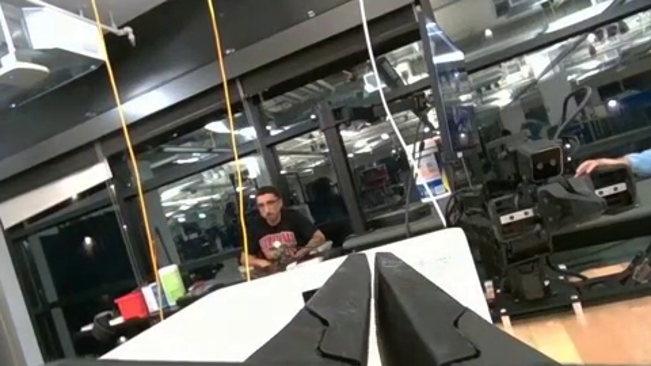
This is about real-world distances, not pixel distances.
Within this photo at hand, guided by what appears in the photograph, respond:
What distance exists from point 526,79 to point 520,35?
30.2 cm

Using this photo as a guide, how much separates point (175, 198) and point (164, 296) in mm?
1380

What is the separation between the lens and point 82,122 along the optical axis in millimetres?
3504

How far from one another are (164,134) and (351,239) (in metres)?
2.725

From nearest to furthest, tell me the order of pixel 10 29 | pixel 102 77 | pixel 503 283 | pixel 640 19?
pixel 503 283
pixel 10 29
pixel 640 19
pixel 102 77

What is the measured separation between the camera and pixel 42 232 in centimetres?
374.2

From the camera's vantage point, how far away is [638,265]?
0.683 m

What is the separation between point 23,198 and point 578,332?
13.981ft

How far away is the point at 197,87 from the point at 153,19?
24.67 inches

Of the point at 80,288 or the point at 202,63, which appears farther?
the point at 80,288

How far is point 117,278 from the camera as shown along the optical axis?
3.633m

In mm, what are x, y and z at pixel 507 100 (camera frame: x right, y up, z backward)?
(1251, 561, -3049)

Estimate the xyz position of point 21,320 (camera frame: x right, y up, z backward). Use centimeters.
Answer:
(-263.5, -119.1, -366.8)

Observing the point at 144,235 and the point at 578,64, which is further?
the point at 144,235

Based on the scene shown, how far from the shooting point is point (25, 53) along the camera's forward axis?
2.610 m

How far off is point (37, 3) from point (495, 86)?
9.849 ft

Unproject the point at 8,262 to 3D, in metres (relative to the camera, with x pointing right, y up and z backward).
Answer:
(-2.789, -0.698, -3.750)

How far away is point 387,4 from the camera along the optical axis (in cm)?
293.7

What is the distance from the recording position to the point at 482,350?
60 mm

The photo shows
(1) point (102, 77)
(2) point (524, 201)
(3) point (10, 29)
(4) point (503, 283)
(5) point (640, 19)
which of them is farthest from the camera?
(1) point (102, 77)

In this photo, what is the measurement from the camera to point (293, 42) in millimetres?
3059

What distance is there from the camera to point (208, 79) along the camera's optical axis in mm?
3269

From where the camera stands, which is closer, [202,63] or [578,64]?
[578,64]
